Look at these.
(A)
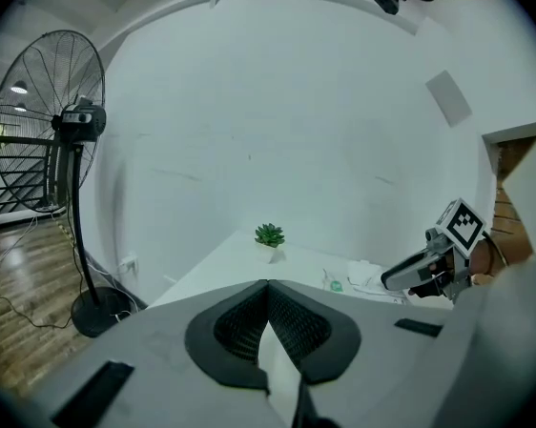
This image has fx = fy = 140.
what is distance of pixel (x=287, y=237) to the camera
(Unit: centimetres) 47.6 centimeters
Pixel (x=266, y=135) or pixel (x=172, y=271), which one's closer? pixel (x=266, y=135)
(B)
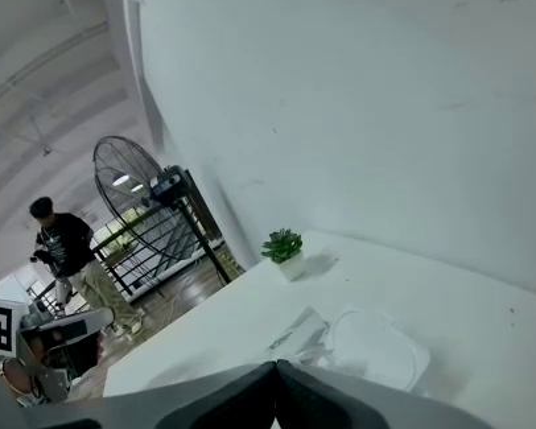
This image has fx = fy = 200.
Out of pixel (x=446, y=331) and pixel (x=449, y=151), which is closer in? pixel (x=446, y=331)
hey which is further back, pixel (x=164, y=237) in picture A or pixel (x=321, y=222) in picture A pixel (x=164, y=237) in picture A
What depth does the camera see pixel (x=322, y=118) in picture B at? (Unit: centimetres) 32.4 centimeters
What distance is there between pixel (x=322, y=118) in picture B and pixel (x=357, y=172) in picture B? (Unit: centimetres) 10.6 centimeters
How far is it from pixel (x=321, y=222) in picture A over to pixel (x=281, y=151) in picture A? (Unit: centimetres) 26.4 centimeters
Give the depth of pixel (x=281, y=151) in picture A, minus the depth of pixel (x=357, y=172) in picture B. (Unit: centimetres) 12.6 centimeters
